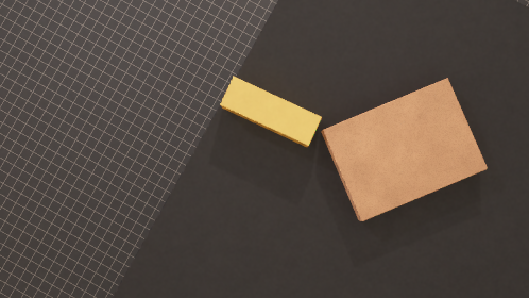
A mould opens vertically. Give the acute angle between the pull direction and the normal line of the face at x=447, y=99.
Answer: Roughly 0°.
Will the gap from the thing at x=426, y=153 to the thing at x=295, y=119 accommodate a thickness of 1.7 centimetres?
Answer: Nope.
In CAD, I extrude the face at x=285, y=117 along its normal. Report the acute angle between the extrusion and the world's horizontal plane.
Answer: Roughly 90°.
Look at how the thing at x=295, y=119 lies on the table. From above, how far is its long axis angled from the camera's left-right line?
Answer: Roughly 25°.
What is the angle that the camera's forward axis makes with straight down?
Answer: Roughly 3°.
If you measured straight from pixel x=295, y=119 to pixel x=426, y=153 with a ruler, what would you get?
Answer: Roughly 17.9 centimetres.
